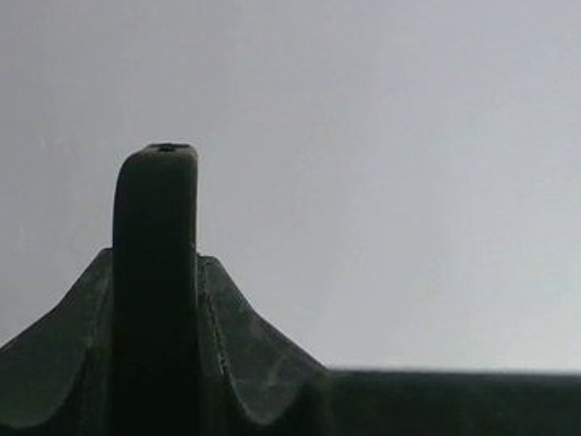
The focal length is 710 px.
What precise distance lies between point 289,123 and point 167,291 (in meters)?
0.754

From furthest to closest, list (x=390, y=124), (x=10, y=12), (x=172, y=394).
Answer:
(x=390, y=124), (x=10, y=12), (x=172, y=394)

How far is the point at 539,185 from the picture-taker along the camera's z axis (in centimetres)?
92.7

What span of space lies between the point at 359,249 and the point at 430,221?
3.65 inches

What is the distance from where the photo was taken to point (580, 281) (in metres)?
0.954

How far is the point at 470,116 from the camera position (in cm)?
89.7

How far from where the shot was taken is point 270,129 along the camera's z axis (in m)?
0.844

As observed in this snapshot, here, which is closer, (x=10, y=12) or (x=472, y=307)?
(x=10, y=12)

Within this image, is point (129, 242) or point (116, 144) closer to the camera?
point (129, 242)

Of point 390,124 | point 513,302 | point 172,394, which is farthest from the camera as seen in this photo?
point 513,302

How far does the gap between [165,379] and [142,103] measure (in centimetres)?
73.9

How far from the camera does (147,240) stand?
0.108 meters

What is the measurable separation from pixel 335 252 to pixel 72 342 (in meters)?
0.795

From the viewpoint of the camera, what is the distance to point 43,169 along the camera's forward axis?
2.587 feet

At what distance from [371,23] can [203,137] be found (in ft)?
0.795

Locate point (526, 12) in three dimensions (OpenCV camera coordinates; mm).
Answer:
(279, -250, 896)

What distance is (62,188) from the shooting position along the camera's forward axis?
796 mm

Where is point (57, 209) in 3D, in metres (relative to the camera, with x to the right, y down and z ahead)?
(-0.273, -0.009, 0.798)

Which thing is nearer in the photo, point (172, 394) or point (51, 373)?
point (51, 373)

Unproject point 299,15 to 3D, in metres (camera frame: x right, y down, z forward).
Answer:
(0.008, -0.239, 0.835)

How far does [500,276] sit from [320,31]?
0.374 meters

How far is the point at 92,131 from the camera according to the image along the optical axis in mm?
796

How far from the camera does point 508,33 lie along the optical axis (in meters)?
0.895
